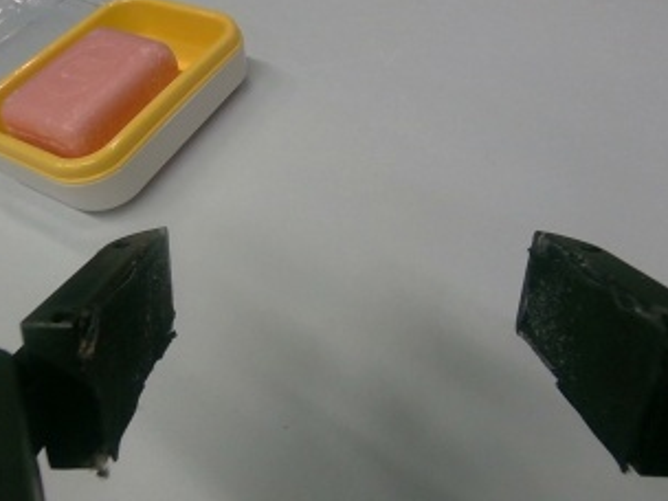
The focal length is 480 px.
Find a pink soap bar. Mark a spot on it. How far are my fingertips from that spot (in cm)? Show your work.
Where the fingertips would meet: pixel (335, 264), depth ~ 11.2 cm
Pink soap bar: pixel (93, 88), depth ~ 22.1 cm
Forward = object depth - fingertip depth = 22.1 - 11.2 = 10.9 cm
Right of the fingertips ~ -10.4 cm
Down from the fingertips ~ -7.5 cm
Total distance = sqrt(forward**2 + right**2 + down**2) = sqrt(10.9**2 + (-10.4)**2 + (-7.5)**2) = 16.8 cm
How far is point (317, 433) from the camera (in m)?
0.165
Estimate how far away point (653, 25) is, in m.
0.283
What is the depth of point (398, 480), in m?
0.155
